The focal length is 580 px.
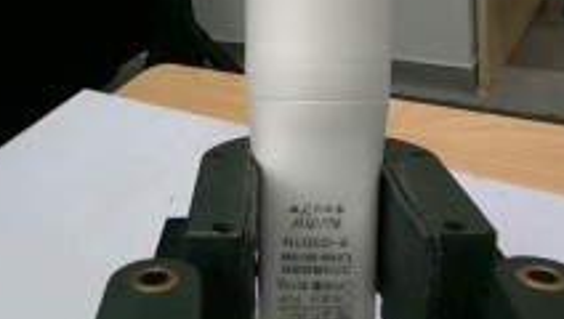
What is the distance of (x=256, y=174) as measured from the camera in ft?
0.296

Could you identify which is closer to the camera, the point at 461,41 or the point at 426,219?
the point at 426,219

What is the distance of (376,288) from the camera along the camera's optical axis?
9.6cm

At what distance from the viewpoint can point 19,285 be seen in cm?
37.4

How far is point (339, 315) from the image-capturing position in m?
0.091

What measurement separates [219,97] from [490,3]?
1059 mm

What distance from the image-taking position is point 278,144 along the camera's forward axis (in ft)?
0.292

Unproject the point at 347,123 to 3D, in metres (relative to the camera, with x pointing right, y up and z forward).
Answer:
(0.010, 0.005, 0.088)

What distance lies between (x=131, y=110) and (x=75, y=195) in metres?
0.118

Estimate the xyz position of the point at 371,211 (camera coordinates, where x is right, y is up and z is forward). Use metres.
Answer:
(0.014, -0.008, 0.091)

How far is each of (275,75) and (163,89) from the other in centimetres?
52.8

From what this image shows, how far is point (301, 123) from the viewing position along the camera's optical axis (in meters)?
0.087

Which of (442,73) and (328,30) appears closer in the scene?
(328,30)

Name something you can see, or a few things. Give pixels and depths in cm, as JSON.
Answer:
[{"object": "held tube", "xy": [317, 163], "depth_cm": 8.8}]

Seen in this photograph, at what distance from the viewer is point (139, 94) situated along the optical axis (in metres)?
0.597

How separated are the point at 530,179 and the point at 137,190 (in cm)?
27.7

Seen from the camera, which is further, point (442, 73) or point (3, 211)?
point (442, 73)

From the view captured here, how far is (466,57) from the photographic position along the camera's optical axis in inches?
58.57
